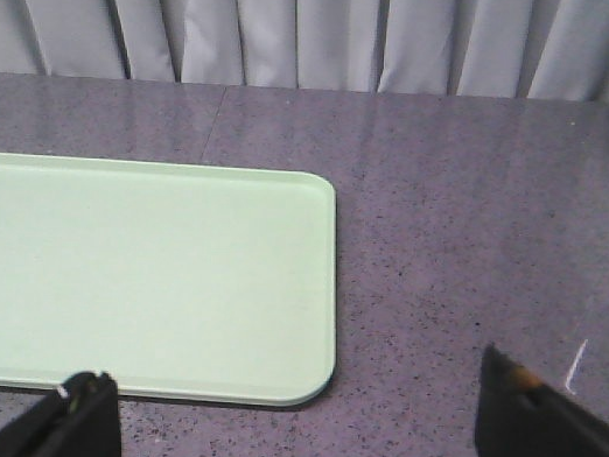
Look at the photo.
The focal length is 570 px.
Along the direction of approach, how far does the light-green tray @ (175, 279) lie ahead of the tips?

29.9 centimeters.

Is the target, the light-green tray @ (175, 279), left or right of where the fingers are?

Left.

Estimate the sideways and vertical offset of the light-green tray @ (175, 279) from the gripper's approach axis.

Left 8.6 centimeters; down 10.1 centimeters.

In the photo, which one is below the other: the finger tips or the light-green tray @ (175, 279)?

The finger tips.

